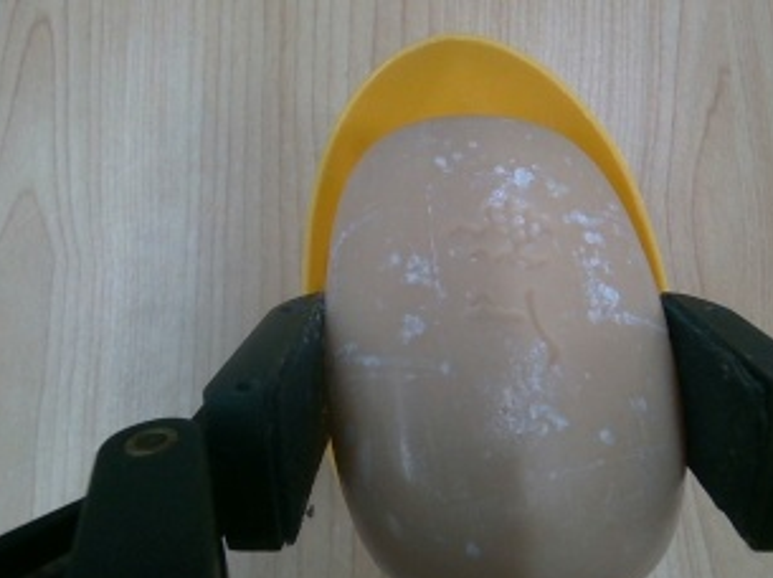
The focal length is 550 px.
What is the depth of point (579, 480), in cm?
7.3
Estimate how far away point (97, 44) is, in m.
0.18
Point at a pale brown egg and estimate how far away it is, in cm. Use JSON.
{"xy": [510, 462], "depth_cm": 7.1}
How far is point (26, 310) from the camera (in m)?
0.17
